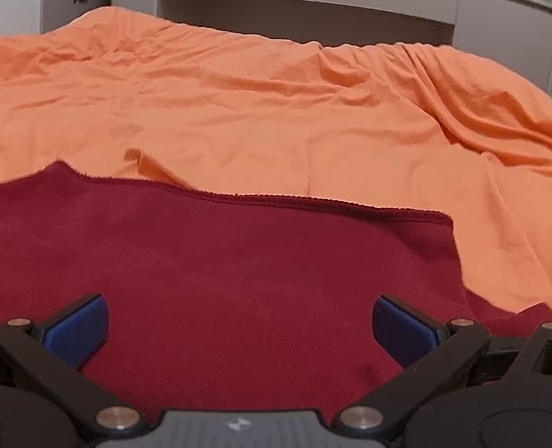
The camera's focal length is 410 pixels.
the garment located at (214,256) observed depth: 28 centimetres
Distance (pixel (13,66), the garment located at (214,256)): 88 centimetres
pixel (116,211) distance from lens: 32 centimetres
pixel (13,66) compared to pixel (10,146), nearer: pixel (10,146)
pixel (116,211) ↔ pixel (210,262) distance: 11 centimetres
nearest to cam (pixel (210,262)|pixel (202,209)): pixel (210,262)
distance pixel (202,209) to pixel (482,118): 61 centimetres
